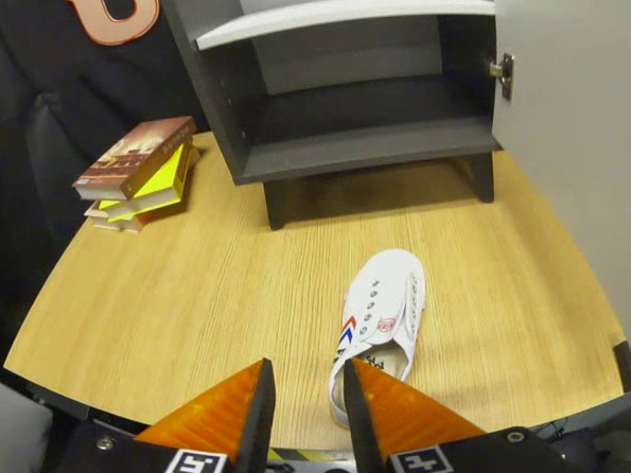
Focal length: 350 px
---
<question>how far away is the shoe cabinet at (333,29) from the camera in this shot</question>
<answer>~509 mm.</answer>
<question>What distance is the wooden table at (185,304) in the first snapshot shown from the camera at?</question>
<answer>~456 mm.</answer>
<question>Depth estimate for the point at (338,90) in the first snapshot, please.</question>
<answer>~583 mm.</answer>
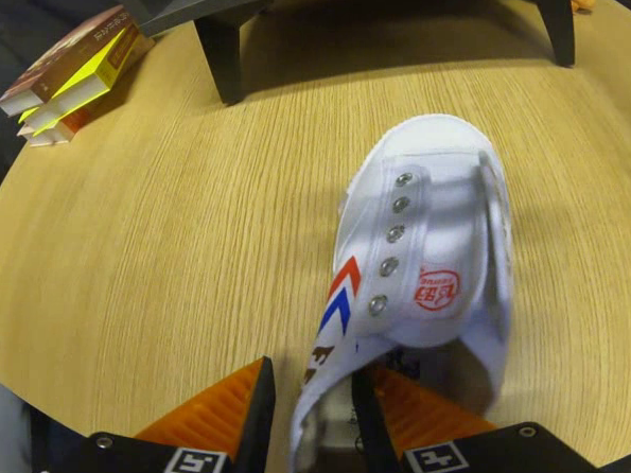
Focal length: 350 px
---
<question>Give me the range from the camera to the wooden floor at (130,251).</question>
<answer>~253 mm.</answer>
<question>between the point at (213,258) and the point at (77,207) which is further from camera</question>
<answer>The point at (77,207).</answer>
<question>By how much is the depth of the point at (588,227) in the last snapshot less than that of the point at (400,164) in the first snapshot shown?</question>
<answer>425 mm.</answer>
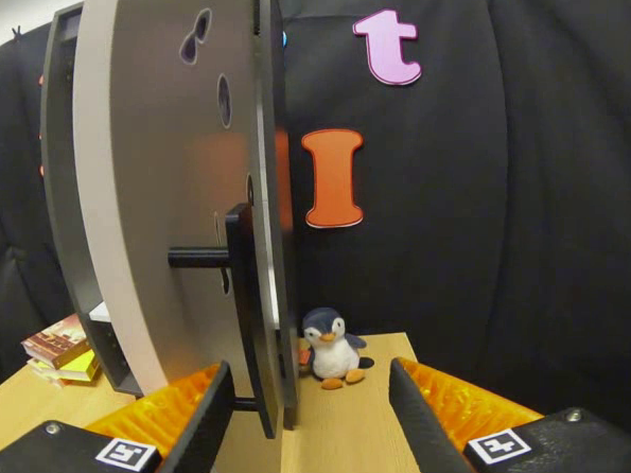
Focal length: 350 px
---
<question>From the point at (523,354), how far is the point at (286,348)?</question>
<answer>~914 mm.</answer>
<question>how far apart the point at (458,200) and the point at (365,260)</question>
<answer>~357 mm.</answer>
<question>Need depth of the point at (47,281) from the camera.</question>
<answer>~1060 mm.</answer>
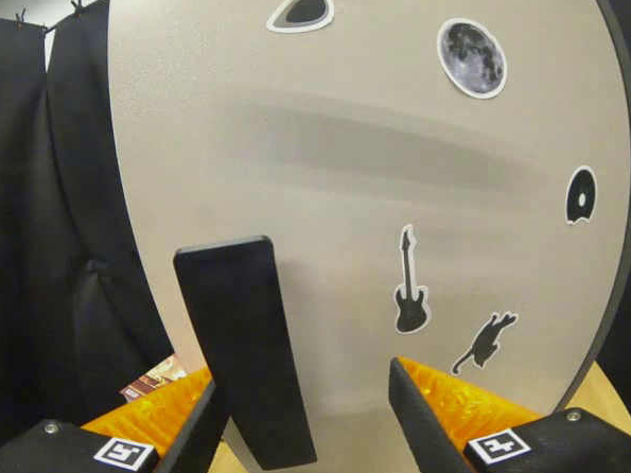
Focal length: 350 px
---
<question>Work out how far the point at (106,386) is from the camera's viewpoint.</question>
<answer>~907 mm.</answer>
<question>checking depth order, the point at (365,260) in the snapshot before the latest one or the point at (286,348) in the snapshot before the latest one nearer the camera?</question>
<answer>The point at (286,348) in the snapshot before the latest one.</answer>
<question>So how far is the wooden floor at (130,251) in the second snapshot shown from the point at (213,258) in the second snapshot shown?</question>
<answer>~85 mm.</answer>
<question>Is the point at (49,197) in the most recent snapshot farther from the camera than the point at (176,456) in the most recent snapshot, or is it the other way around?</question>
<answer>The point at (49,197) in the most recent snapshot.</answer>
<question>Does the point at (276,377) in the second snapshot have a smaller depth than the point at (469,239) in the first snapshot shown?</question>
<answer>Yes.</answer>
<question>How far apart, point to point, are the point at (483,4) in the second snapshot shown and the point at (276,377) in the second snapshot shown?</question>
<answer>~468 mm.</answer>
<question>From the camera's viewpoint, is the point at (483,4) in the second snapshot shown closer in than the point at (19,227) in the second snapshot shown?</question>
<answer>Yes.</answer>
